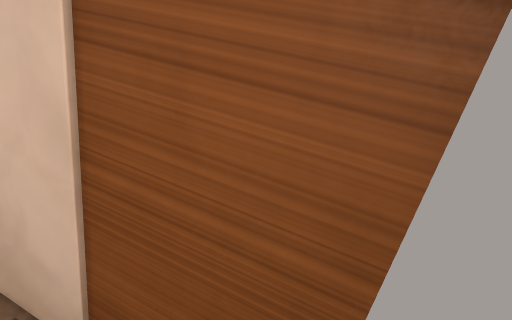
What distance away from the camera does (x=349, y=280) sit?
2.972 ft

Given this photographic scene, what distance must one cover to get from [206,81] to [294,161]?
1.199 ft

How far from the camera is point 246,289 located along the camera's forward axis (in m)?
1.09

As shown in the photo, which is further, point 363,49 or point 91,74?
point 91,74

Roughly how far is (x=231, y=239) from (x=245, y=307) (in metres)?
0.29

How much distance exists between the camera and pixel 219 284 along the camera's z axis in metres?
1.14

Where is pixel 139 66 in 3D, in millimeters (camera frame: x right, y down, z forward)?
(-393, -316, 983)

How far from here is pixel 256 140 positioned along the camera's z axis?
0.89m

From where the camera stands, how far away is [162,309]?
52.37 inches

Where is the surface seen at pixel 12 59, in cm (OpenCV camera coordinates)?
(-97.9, -40.4, 117.1)

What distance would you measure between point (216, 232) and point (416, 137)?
0.72 metres

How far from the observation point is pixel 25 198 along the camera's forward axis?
144.1 centimetres

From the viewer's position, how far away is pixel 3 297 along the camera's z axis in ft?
6.18

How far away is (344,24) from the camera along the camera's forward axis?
0.71 m

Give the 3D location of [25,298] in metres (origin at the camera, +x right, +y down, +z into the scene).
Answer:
(-1.407, 0.846, 1.779)

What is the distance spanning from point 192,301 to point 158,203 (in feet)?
1.48

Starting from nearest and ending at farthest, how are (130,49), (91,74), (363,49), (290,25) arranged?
(363,49), (290,25), (130,49), (91,74)

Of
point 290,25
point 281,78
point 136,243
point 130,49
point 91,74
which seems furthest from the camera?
point 136,243

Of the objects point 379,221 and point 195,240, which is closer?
point 379,221

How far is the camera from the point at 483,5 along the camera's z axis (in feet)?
1.96

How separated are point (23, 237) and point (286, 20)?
1739 mm

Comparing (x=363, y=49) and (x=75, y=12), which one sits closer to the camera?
(x=363, y=49)

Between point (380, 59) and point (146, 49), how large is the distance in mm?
714
